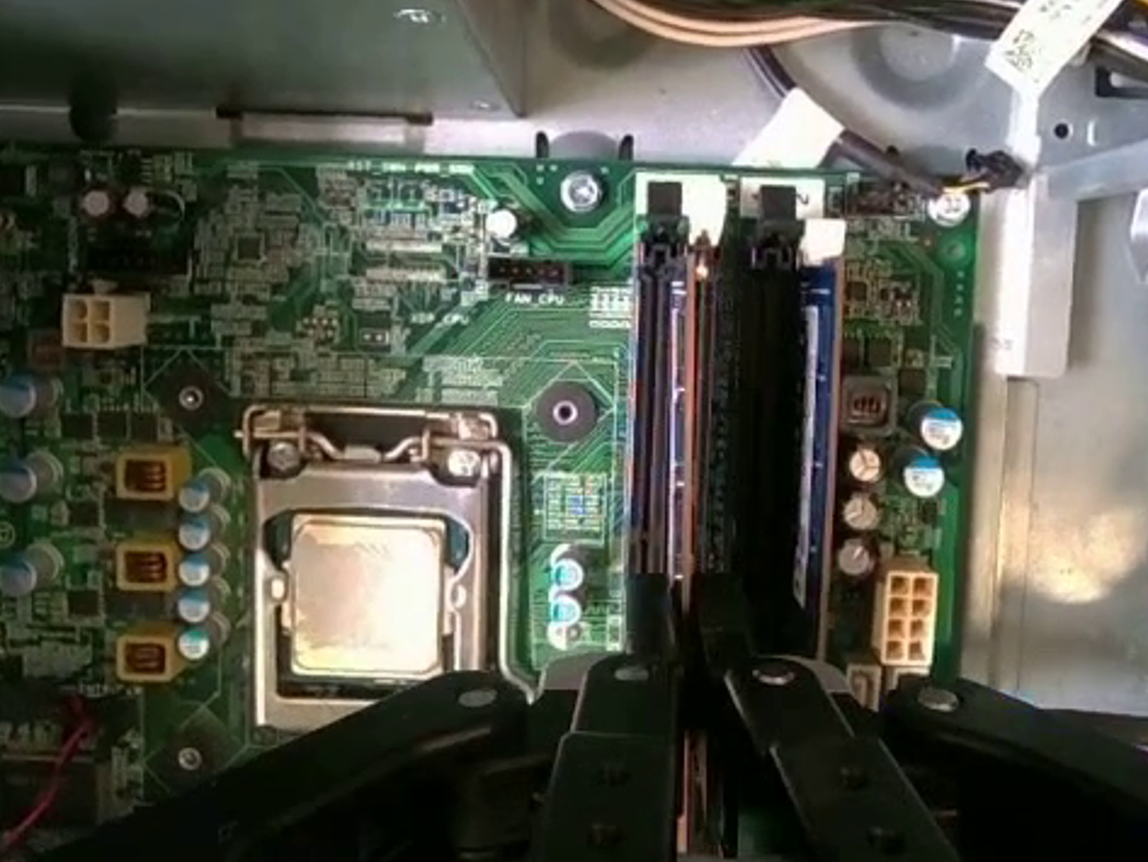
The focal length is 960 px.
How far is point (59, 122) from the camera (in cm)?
19.5
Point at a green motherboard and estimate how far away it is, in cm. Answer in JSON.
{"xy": [226, 443], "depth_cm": 19.2}
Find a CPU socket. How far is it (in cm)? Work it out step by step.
Position in the image: (382, 503)
Edges: (254, 569), (511, 558)
Size in the image = sqrt((511 - 254)**2 + (569 - 558)**2) = 257 px
Physical size ~ 5.1 cm
Distance from the camera = focal length * physical size / size in the image = 960 * 5.1 / 257 = 19.1 cm
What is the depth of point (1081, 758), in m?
0.094
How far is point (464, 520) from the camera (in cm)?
18.9
